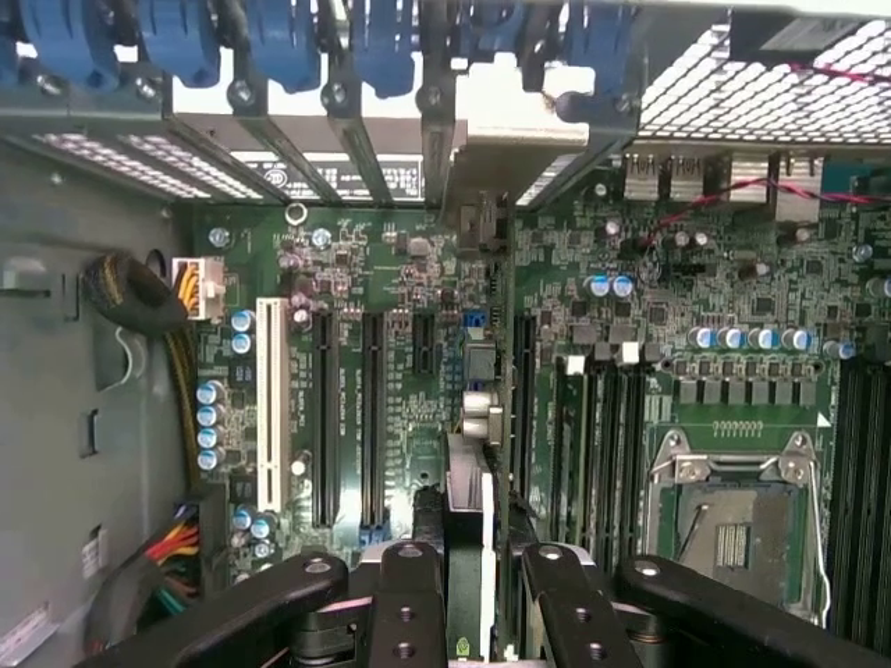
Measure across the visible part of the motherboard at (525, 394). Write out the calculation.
Physical size ≈ 27.5 cm
Edges: (199, 375), (839, 413)
Size in the image = √((839 − 199)² + (413 − 375)²) = 641 px
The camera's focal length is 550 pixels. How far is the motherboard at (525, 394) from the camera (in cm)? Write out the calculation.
Distance = focal length × physical size ÷ size in the image = 550 × 27.5 ÷ 641 = 23.6 cm
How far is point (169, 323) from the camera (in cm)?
17.8
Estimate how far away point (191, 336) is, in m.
0.225
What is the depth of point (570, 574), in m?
0.098
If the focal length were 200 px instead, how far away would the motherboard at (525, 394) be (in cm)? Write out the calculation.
Distance = focal length × physical size ÷ size in the image = 200 × 27.5 ÷ 641 = 8.6 cm
